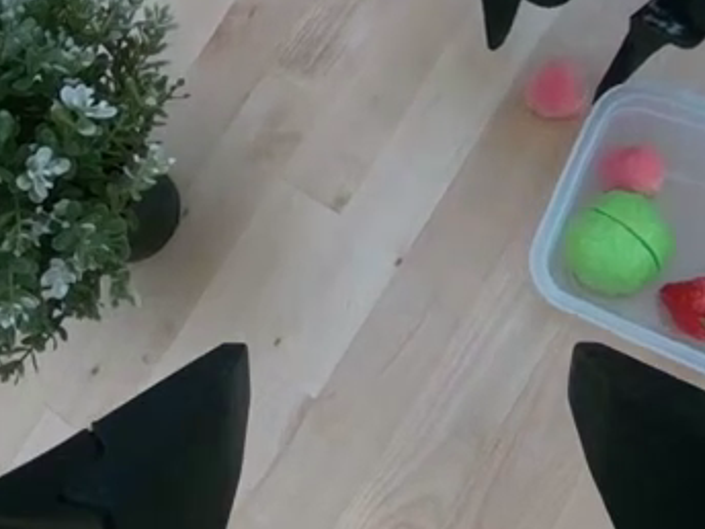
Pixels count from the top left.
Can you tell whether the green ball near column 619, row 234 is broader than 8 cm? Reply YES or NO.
NO
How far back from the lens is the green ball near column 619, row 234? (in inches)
12.7
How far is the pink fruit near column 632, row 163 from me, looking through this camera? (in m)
0.344
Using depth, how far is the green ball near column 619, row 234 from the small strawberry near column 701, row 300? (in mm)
51
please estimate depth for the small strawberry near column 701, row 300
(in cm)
32.1
